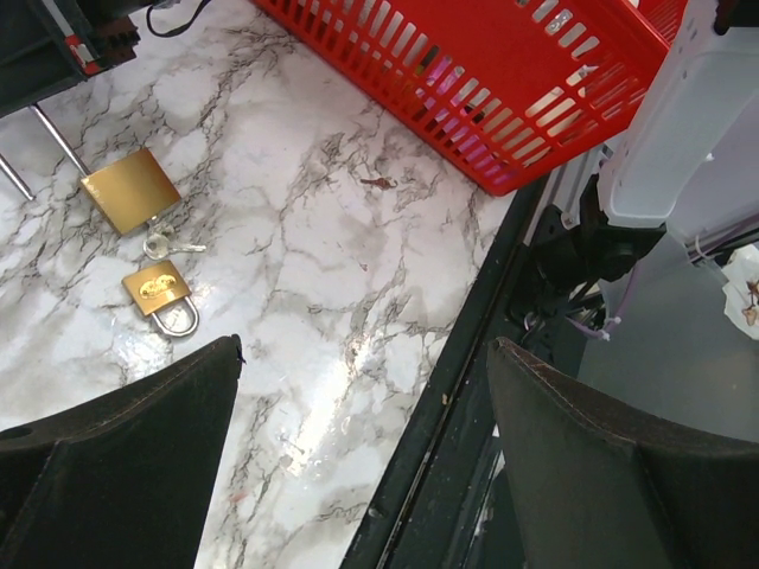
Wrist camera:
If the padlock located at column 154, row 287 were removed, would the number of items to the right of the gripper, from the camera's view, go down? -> no
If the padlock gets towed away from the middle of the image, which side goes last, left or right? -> right
